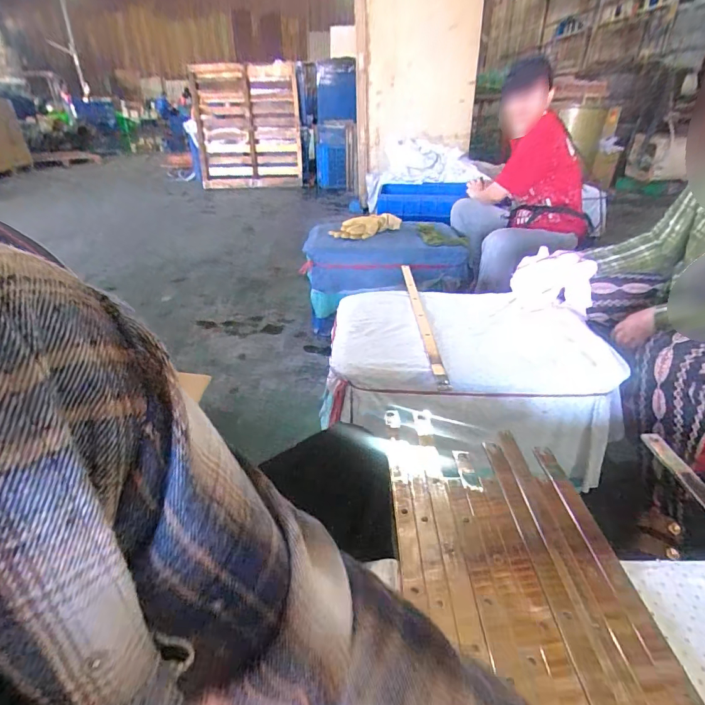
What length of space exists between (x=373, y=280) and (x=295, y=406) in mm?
547

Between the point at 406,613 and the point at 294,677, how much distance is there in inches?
3.68

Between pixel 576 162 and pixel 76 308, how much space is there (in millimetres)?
1765

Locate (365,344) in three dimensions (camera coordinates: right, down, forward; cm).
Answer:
(2.9, -1.9, 96.4)

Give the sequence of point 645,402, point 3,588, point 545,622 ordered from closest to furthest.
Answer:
point 3,588 < point 545,622 < point 645,402

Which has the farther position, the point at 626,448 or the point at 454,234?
the point at 454,234

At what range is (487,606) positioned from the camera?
0.459m

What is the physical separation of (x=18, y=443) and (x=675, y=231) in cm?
131.0

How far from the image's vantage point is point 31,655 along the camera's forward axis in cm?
16.9

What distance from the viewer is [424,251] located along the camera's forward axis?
1.636 metres

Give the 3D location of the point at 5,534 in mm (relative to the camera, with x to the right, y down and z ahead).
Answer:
(-122, 64, 149)

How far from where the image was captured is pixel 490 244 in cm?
156.6

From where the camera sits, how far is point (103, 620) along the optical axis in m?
0.179

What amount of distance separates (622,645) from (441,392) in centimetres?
50.8

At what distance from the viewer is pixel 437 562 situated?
19.61 inches

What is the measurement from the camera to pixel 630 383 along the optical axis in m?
0.899

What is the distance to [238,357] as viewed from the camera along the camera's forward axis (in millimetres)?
1725

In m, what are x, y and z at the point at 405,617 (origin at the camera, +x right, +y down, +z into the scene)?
(0.039, 0.196, 0.314)

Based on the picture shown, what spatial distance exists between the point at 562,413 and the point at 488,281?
79.4cm

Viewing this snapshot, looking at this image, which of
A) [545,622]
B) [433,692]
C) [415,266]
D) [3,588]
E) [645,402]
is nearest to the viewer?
[3,588]

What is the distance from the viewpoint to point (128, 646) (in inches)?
7.66

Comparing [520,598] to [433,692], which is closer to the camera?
[433,692]

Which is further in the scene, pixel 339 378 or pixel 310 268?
pixel 310 268
